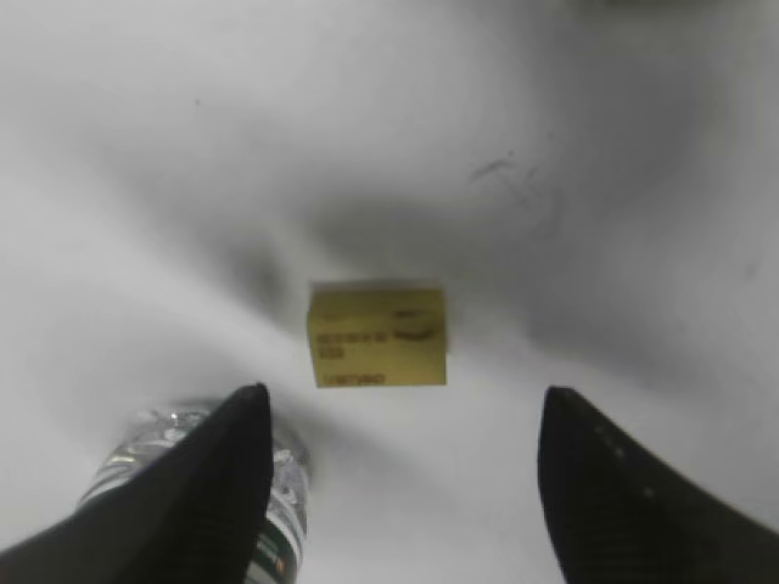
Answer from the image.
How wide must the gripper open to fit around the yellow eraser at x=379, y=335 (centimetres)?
3.3 centimetres
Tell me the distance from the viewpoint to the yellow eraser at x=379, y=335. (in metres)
0.140 metres
